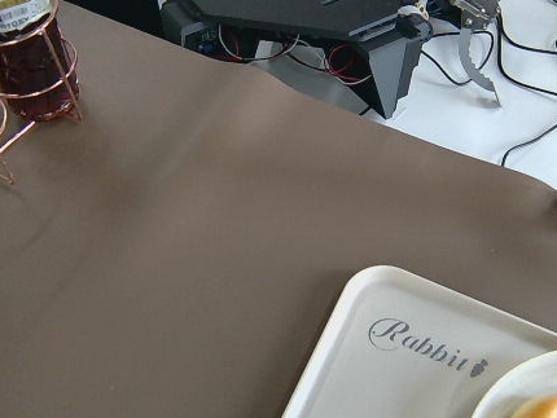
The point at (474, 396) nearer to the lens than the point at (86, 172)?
Yes.

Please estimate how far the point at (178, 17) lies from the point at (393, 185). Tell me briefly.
Close to 0.302 m.

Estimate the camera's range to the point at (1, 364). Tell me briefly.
Maybe 0.451 m.

